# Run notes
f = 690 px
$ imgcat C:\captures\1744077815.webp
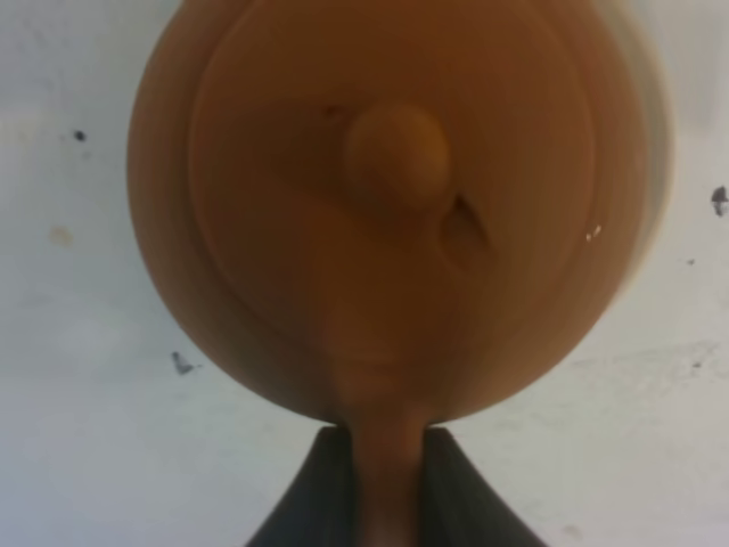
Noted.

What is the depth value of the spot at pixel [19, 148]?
18.7 centimetres.
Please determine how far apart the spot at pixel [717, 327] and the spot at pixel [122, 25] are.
The distance is about 17.1 centimetres.
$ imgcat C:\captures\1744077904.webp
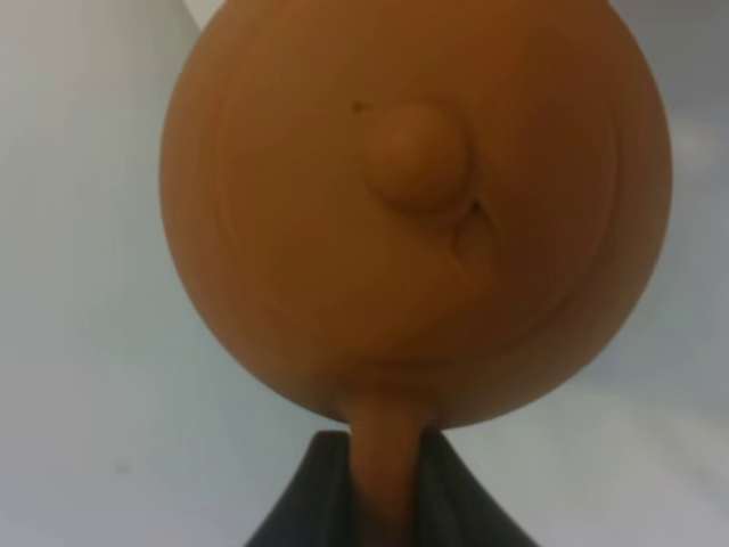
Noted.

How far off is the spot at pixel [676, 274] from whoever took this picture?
It's about 19.8 centimetres away.
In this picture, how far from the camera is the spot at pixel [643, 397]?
21.7 centimetres, roughly.
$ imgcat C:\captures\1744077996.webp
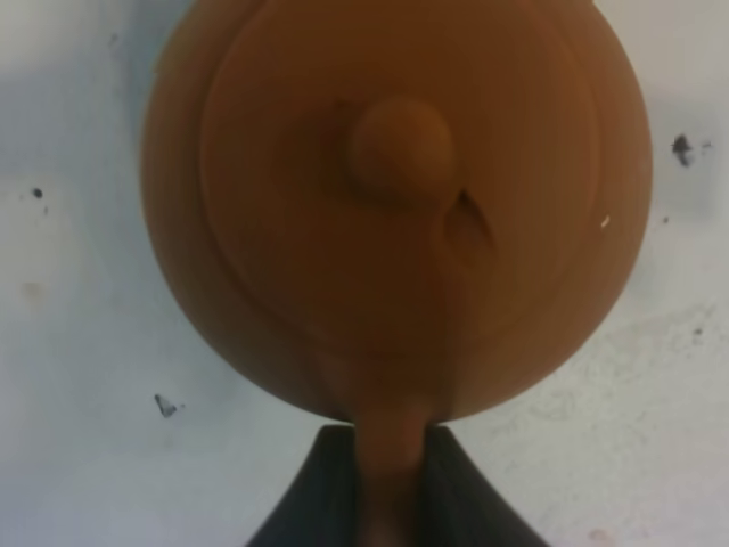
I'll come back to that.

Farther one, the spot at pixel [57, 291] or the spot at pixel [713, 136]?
My answer is the spot at pixel [57, 291].
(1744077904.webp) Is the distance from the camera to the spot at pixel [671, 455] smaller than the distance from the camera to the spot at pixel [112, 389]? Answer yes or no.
Yes
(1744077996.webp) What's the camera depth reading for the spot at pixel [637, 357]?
Estimated at 18.1 centimetres.
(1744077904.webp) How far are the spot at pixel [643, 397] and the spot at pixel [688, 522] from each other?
4.5 centimetres or so.
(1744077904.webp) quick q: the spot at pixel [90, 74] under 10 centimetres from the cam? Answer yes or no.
No
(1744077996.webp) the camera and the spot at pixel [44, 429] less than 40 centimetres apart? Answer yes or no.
Yes
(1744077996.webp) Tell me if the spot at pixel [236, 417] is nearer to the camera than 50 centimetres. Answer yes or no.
Yes
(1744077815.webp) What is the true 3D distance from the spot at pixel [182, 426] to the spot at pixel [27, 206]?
Straight line: 7.6 centimetres.
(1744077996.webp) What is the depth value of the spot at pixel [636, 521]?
The depth is 18.9 centimetres.
